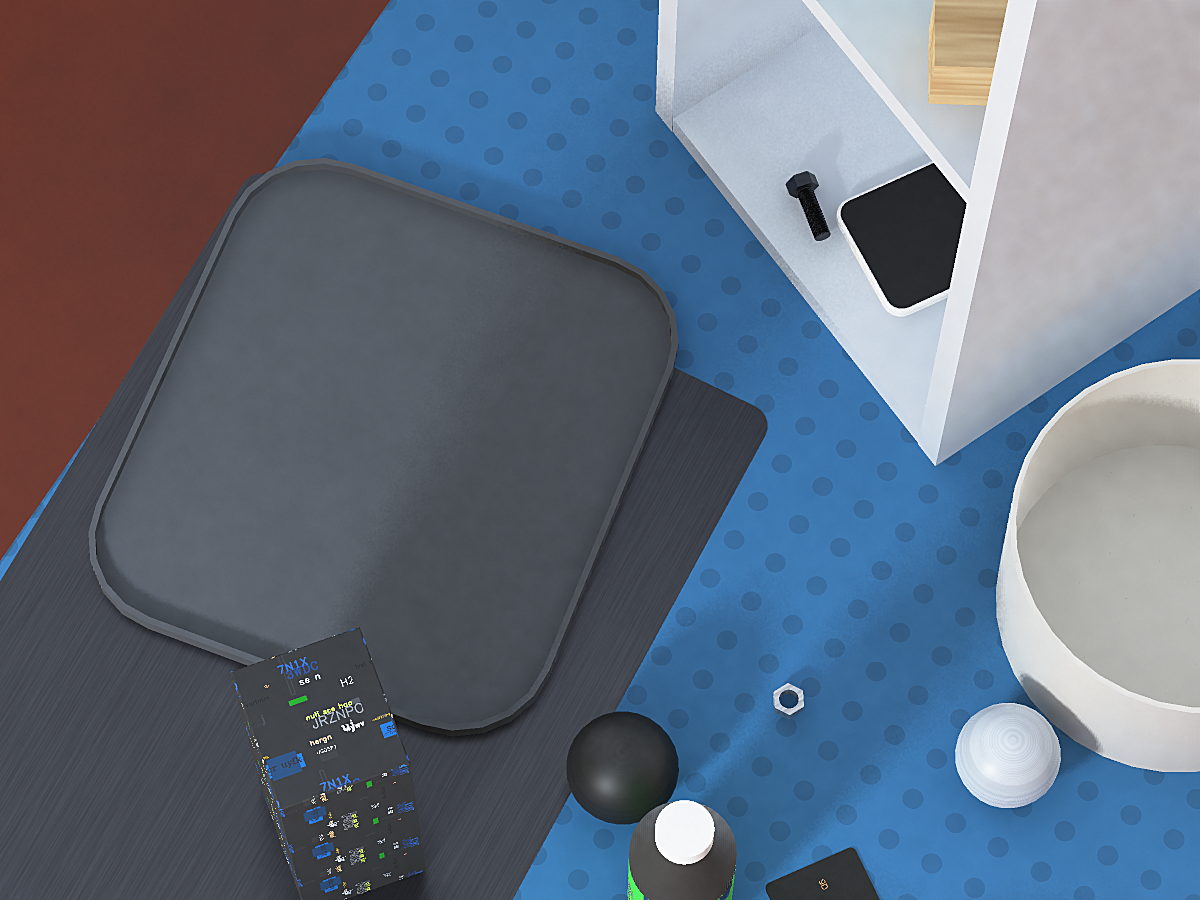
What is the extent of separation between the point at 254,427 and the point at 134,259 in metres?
0.812

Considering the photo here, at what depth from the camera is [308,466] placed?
2280mm

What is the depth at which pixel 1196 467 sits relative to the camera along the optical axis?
2281 mm

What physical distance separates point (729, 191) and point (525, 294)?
13.2cm

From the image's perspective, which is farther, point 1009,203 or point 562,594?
point 562,594

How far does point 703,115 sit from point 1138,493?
333mm

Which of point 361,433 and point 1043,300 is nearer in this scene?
point 1043,300

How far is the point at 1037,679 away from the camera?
2.197 m

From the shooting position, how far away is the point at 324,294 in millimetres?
2319

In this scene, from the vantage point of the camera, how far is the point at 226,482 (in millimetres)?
2277

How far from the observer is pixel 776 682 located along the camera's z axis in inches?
88.11

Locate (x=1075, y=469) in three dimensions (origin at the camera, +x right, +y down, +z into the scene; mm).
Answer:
(267, 11, 2280)

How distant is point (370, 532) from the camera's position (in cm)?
226.6

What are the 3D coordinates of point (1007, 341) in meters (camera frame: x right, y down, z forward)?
(0.218, -0.058, 2.169)

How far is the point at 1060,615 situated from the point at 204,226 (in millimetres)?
1038

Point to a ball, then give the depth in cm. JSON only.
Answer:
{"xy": [1007, 755], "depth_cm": 216.5}

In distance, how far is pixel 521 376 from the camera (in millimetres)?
2301

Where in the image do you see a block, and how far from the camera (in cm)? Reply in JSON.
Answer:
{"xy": [963, 50], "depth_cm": 195.9}
